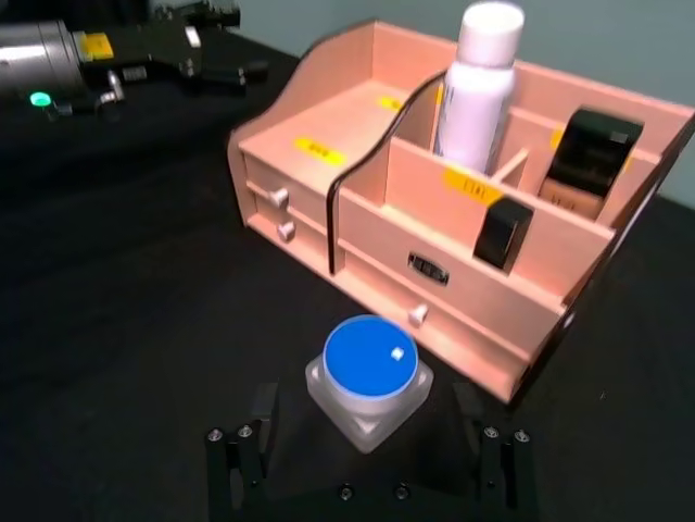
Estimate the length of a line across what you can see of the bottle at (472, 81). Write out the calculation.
Real span ≈ 4.2 cm
Endpoints: (445, 75), (512, 92)
Apparent span = √((512 − 445)² + (92 − 75)²) = 69 px
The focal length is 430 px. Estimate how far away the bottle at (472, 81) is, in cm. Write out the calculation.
Depth = focal length × real span / apparent span = 430 × 4.2 / 69 = 26.2 cm
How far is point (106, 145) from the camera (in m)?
0.503
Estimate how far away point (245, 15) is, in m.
0.737
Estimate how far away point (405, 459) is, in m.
0.255
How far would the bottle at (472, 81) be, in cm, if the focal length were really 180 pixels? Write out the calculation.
Depth = focal length × real span / apparent span = 180 × 4.2 / 69 = 11.0 cm
